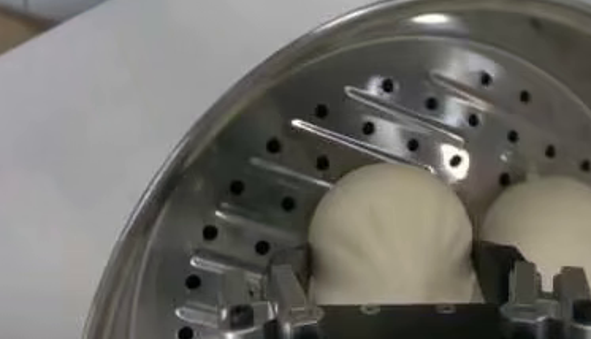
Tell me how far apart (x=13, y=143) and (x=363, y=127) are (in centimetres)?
24.3

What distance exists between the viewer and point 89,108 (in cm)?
37.2

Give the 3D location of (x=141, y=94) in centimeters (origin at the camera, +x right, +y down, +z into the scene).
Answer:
(-10.3, -5.2, 37.6)

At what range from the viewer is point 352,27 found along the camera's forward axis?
0.176 metres

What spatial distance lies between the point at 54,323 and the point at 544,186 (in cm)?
32.2

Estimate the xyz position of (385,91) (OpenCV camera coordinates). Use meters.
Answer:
(0.044, -0.038, 0.252)

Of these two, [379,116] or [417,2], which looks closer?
[417,2]

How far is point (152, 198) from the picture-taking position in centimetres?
17.1

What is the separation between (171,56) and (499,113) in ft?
0.750

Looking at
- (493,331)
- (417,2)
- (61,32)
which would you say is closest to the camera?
(493,331)

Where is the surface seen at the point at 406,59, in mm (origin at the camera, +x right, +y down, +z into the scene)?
(54, -54, 250)

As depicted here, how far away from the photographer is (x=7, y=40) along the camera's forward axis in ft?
3.398

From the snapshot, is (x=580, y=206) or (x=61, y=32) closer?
(x=580, y=206)

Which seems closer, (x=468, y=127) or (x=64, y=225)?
(x=468, y=127)

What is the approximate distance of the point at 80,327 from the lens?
1.250 feet

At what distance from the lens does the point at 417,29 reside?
244 millimetres

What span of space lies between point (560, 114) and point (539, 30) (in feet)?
0.208

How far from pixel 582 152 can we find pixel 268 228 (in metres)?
0.175

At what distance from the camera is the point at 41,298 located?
14.83 inches

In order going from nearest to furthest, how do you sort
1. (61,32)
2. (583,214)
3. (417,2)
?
(417,2) → (583,214) → (61,32)

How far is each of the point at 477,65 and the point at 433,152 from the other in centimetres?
5.0

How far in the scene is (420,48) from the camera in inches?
9.82

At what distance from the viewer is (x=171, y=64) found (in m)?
0.377
